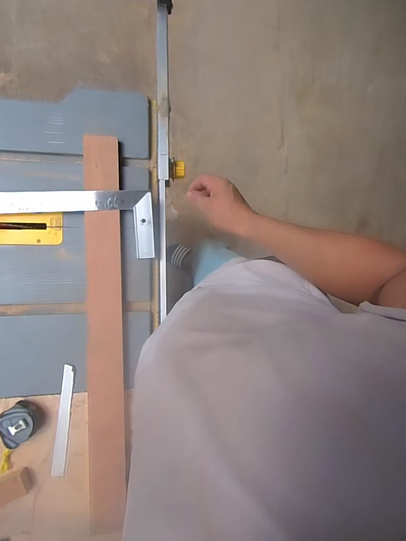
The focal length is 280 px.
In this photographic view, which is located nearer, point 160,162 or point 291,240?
point 291,240

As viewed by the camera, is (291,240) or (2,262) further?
(2,262)

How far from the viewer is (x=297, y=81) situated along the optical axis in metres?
1.438

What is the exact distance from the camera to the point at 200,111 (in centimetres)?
140.2

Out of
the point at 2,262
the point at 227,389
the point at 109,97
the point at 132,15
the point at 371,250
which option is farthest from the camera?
the point at 132,15

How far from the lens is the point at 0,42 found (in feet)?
4.553

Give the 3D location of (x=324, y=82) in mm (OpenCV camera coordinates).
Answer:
(630, -979, 1465)

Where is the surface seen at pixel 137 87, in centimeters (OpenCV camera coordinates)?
(-33.9, -94.5, 145.6)

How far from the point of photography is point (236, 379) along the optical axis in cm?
23.1

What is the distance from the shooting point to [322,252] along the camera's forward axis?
1.314 feet

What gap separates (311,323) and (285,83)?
157.8 cm

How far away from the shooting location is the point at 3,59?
138.6 centimetres

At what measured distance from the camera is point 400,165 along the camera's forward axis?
58.17 inches

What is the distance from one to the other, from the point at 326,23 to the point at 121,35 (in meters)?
1.056

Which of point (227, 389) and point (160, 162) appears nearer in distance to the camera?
point (227, 389)

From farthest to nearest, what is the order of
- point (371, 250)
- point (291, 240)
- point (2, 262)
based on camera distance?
1. point (2, 262)
2. point (291, 240)
3. point (371, 250)

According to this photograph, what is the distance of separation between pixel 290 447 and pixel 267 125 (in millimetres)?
1523

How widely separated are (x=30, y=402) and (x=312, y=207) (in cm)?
141.0

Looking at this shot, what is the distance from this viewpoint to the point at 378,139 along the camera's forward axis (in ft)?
4.814

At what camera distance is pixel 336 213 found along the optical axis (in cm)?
146.4

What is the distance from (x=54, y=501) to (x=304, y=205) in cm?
145.2

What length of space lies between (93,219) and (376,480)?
548 mm

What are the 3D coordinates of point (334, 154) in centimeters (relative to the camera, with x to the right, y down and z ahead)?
(68.3, -60.0, 146.1)
